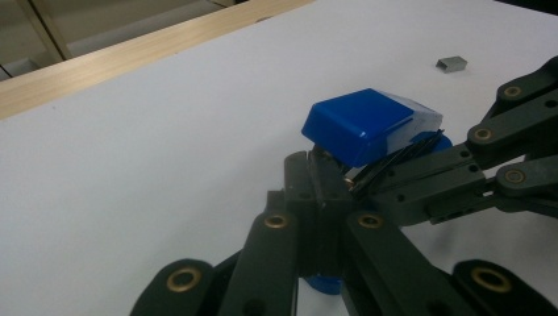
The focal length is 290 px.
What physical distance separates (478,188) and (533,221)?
97 millimetres

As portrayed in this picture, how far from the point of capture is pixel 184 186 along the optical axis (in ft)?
0.55

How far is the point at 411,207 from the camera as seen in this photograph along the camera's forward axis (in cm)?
9.5

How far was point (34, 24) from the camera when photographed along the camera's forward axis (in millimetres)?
1018

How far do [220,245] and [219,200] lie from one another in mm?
27

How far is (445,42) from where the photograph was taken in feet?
1.00

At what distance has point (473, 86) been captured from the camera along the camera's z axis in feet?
0.82

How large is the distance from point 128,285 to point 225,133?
0.11 m

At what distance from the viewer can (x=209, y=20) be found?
37.0cm

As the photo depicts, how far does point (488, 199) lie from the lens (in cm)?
10.1

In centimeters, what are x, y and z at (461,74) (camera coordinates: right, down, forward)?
(17.0, -7.7, 26.3)

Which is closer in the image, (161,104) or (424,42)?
(161,104)

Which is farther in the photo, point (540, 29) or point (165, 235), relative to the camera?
point (540, 29)

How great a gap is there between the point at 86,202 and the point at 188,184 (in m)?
0.06

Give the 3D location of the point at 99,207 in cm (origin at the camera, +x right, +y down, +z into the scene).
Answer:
(-9.9, 2.8, 15.7)

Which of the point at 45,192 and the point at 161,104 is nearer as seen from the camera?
the point at 45,192

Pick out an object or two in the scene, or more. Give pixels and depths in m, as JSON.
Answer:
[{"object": "blue stapler", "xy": [365, 123], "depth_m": 0.088}]

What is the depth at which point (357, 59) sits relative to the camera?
27.4 centimetres
